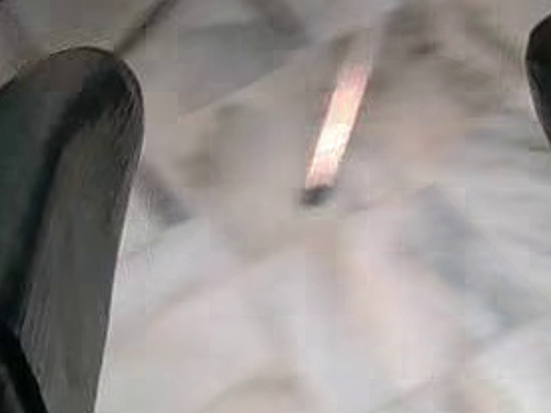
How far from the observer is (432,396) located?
1023 millimetres

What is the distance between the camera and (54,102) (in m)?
0.078

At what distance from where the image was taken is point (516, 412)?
1011 millimetres

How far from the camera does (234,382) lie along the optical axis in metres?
1.035
